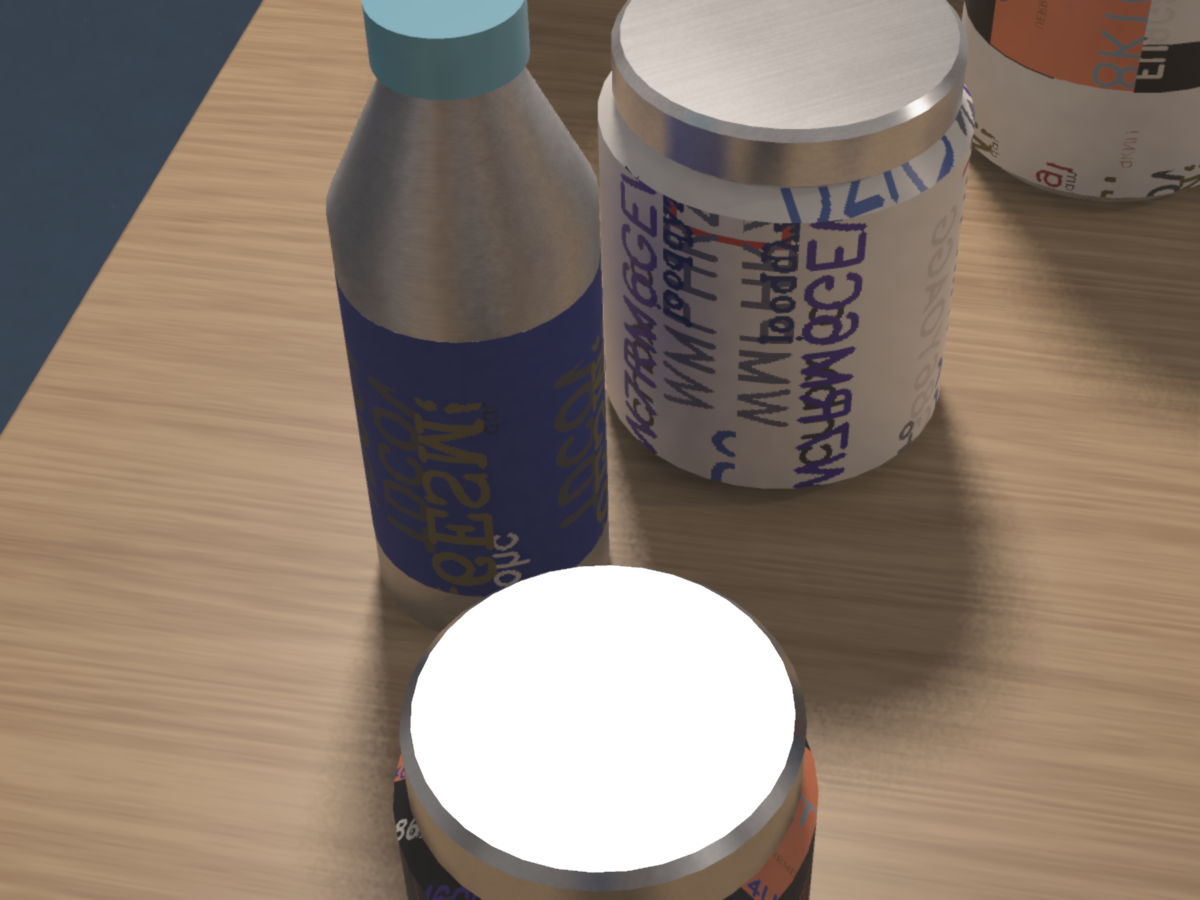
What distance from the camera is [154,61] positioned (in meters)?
2.133

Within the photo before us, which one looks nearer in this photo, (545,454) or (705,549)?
(545,454)

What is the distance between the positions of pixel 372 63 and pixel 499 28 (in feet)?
0.087

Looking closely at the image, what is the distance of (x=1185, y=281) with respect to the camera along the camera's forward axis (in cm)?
52.5

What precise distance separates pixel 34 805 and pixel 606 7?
1.083 feet

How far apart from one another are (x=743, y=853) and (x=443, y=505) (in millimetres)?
143

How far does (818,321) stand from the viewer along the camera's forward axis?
0.429 meters

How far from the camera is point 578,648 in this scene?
1.021 feet

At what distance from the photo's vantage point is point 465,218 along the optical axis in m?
0.365

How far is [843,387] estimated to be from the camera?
445 millimetres

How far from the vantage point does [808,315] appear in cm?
42.7

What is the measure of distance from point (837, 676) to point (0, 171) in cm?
173.0

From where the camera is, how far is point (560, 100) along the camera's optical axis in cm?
59.3

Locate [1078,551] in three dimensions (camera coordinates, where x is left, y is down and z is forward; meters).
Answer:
(-0.112, 0.024, 0.457)

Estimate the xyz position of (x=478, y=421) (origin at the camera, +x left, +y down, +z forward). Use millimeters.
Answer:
(24, -6, 394)

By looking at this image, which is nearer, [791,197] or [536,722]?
[536,722]

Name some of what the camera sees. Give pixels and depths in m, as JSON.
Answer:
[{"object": "jar", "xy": [781, 229], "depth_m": 0.411}]

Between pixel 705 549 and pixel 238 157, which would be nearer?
pixel 705 549
